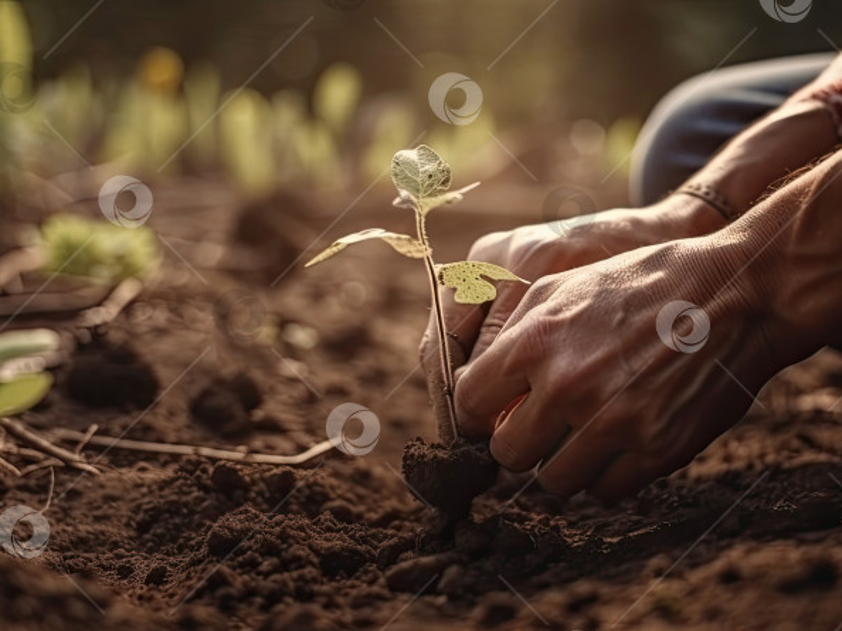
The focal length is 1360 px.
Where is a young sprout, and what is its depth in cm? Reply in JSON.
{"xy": [457, 275], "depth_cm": 52.2}
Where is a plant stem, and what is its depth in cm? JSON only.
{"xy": [440, 324], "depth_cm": 55.4}
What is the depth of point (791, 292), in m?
0.527
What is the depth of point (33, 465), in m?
0.608
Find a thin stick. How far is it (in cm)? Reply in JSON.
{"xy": [199, 450], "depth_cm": 63.7}
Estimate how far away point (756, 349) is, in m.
0.537
